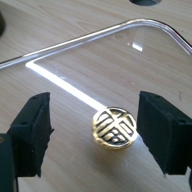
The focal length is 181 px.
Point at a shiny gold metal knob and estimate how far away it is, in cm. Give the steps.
Pixel: (114, 128)
Edge pixels: (114, 107), (114, 148)
Size in pixels = 148 − 107 = 41 px
Real size ≈ 3.7 cm
Depth = focal length × real size ÷ size in pixels = 181 × 3.7 ÷ 41 = 16.3 cm
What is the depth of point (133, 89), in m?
0.18
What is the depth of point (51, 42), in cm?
22.7
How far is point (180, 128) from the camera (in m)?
0.06
